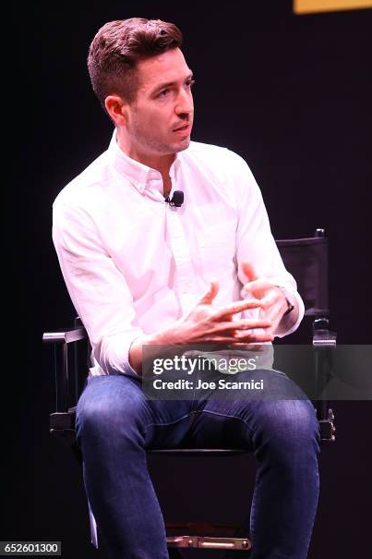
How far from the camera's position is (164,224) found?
5035 mm

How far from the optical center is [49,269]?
6.67 metres

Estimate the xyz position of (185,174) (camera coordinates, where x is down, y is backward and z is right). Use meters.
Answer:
(-0.30, -5.18, 0.00)

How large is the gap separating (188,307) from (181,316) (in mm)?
38

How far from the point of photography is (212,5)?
20.6 feet

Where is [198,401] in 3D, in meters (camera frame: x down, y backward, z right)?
(0.31, -4.63, 0.03)

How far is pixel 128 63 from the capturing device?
16.1 feet

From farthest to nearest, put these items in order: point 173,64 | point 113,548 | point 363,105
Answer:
1. point 363,105
2. point 173,64
3. point 113,548

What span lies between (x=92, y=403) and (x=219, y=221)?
3.04 feet

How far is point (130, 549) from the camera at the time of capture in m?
4.08

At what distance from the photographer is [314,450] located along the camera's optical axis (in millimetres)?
4282

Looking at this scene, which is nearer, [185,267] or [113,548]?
[113,548]

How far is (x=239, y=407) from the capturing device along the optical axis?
4.46 m

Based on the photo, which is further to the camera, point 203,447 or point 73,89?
point 73,89

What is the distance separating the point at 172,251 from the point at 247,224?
24 cm

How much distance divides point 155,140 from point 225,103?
57.4 inches

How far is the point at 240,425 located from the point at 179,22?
7.36 feet

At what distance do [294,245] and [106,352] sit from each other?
1.25m

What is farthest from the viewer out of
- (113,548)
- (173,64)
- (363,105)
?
(363,105)

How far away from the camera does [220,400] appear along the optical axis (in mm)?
4578

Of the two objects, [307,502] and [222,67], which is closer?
[307,502]

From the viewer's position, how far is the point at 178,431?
4.63m

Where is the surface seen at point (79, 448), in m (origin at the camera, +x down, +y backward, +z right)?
(0.43, -4.66, -0.27)
